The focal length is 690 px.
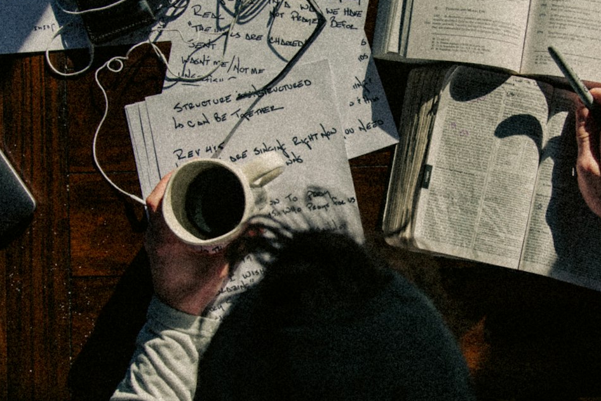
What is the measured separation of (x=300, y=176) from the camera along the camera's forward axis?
0.92 metres

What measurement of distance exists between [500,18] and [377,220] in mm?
303

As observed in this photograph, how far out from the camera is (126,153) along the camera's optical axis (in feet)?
3.20

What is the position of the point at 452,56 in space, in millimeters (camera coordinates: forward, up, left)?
(855, 182, -191)

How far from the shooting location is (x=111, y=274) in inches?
38.1

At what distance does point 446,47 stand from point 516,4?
0.10 metres

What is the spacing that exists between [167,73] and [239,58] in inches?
3.9

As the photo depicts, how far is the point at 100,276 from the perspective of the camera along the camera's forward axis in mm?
970

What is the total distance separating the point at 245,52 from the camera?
95 centimetres

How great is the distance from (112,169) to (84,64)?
0.15m

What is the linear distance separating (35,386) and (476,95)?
2.25 ft

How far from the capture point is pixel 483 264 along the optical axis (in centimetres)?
88

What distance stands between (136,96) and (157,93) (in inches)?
1.2

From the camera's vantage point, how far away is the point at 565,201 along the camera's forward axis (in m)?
0.85

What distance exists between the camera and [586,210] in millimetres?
845

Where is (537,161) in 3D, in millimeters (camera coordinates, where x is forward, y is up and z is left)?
(852, 50, -302)

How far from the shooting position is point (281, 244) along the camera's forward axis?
0.78 meters

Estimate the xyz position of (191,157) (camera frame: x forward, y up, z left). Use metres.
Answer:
(0.96, 0.06, 0.14)
